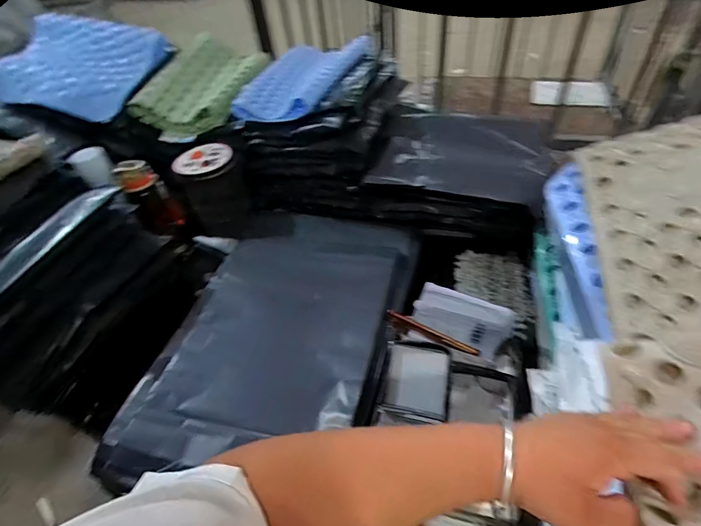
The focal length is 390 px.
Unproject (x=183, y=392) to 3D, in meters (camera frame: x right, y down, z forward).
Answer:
(-0.284, 0.220, 0.670)

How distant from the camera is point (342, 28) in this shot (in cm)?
171.7

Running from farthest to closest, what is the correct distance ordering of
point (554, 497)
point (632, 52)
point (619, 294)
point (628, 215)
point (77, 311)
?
point (632, 52) > point (77, 311) > point (628, 215) > point (619, 294) > point (554, 497)

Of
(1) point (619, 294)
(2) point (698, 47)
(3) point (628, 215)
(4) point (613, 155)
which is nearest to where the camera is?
(1) point (619, 294)

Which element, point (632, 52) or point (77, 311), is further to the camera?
point (632, 52)

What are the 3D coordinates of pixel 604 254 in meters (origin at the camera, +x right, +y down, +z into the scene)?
(0.304, -0.010, 0.472)

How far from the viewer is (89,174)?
84.3cm

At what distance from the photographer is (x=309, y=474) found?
30.2 cm

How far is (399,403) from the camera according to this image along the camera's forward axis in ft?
2.001

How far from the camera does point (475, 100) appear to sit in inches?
90.32

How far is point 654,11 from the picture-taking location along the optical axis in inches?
72.45

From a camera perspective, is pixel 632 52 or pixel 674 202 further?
pixel 632 52

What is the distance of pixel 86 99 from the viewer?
3.258 ft

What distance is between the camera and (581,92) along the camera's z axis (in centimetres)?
221.5

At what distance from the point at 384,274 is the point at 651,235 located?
0.513 metres

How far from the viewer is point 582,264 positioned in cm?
50.3

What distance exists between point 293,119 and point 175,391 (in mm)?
611

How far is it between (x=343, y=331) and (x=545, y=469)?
0.519m

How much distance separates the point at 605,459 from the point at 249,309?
2.063ft

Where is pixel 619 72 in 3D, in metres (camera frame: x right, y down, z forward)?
(1.457, -1.031, 2.135)

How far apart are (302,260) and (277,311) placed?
0.548 ft

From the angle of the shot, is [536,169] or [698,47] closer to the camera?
[536,169]

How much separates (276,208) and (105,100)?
0.529m
